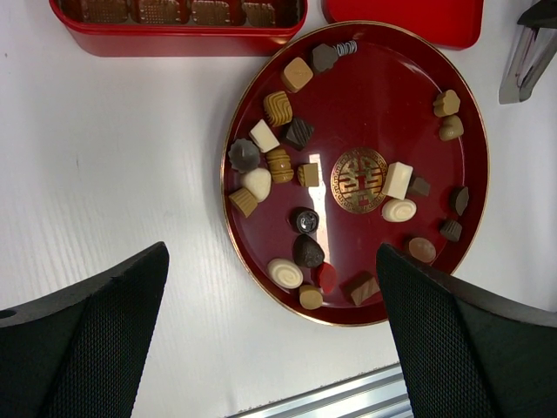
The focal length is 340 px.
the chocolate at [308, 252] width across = 3 cm
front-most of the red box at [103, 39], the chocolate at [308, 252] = The red box
